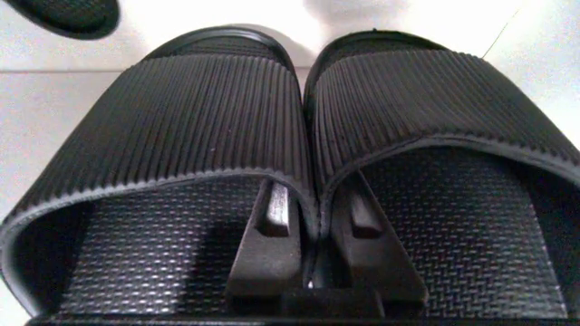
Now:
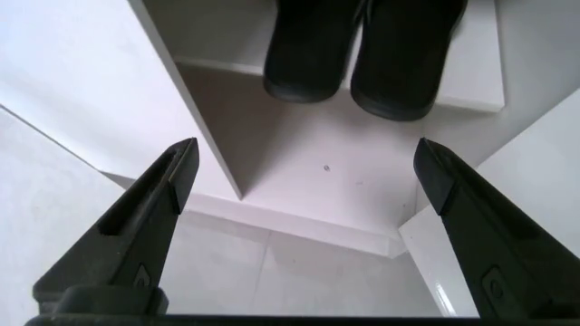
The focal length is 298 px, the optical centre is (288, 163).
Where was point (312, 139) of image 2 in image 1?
out of view
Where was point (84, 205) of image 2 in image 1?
out of view
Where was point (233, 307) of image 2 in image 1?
out of view
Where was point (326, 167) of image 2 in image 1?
out of view
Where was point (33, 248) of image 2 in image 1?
out of view
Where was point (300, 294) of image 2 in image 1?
out of view
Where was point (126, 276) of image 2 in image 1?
on the gripper
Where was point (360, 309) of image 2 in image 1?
out of view
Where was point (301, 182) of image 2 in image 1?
out of view
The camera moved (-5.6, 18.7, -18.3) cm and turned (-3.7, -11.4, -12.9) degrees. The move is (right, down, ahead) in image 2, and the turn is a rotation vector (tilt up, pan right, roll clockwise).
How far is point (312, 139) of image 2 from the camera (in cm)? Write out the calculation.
In image 1: out of view, so can't triangulate
Depth by eye ≈ 44.8 cm
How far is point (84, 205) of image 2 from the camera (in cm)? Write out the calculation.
In image 1: out of view, so can't triangulate
Depth by eye ≈ 58.4 cm
